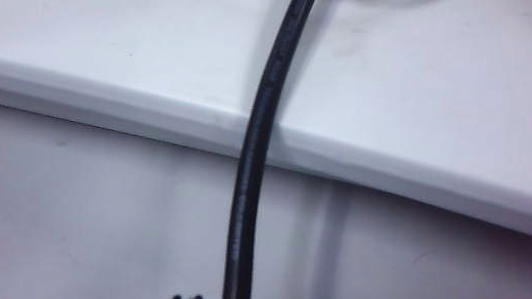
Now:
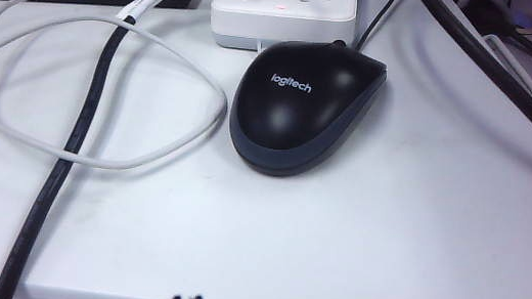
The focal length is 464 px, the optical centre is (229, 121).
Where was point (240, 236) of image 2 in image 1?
out of view
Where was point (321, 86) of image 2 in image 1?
out of view
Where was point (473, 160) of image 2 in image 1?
out of view
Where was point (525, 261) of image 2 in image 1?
out of view
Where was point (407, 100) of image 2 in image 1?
out of view
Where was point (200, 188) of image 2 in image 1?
[515, 28]
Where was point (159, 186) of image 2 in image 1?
[449, 19]
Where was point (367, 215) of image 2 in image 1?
out of view
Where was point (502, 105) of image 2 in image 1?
out of view
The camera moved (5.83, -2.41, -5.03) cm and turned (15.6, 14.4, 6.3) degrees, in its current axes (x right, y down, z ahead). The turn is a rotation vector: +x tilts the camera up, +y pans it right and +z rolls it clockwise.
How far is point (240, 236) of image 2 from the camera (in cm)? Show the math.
Match in image 1: out of view, so can't triangulate
Estimated depth ≈ 18.7 cm
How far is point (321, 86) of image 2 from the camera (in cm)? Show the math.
Match in image 1: out of view, so can't triangulate
Estimated depth ≈ 21.3 cm
